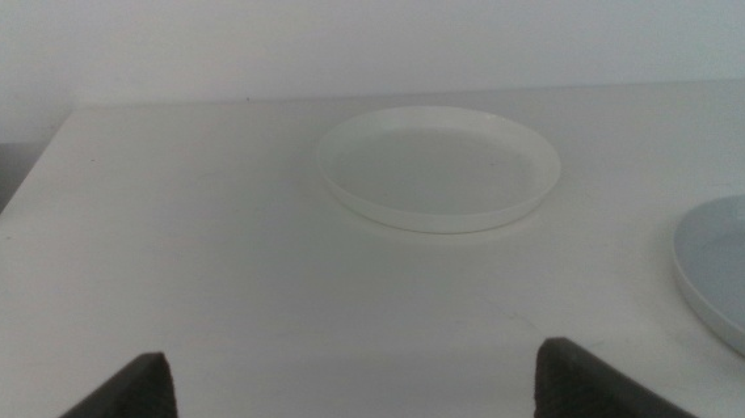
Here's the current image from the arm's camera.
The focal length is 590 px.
Counting only the direction the gripper points, the grey bowl at pixel (723, 267) is ahead of the jaw tips by 22.9 cm.
The lateral shift required before the jaws line up with the grey bowl at pixel (723, 267) is 23.1 cm to the right.
To be in line with the white bowl at pixel (438, 167), the fingertips should slide 7.6 cm to the right.
Along the tool axis, the white bowl at pixel (438, 167) sits beyond the tool tip by 36.8 cm.
